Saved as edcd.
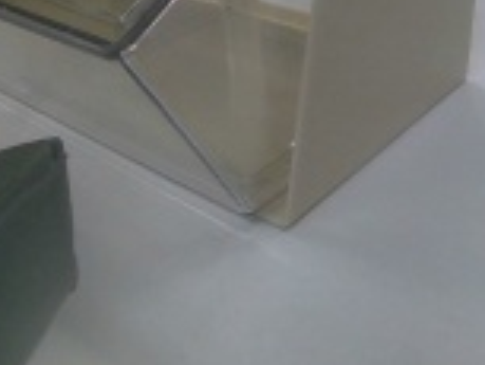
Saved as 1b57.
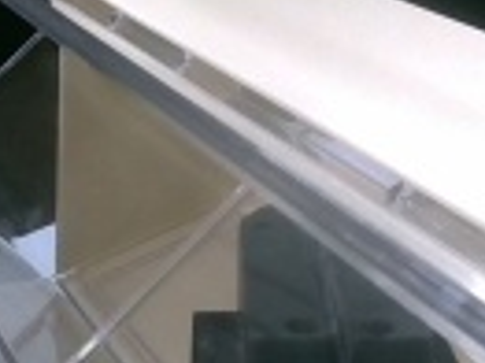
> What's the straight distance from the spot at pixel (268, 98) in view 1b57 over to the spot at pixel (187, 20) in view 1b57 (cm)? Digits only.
5.4
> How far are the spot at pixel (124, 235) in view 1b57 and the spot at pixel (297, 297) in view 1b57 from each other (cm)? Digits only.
25.0
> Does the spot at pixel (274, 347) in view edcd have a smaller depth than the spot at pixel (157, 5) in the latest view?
yes
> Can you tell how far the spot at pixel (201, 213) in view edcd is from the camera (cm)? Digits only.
23.4
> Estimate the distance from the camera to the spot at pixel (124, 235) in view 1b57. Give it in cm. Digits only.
33.0
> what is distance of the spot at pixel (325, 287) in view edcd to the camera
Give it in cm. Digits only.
20.3
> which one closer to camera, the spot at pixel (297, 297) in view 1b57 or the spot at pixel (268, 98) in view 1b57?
spot at pixel (297, 297) in view 1b57
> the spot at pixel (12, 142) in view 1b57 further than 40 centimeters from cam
no
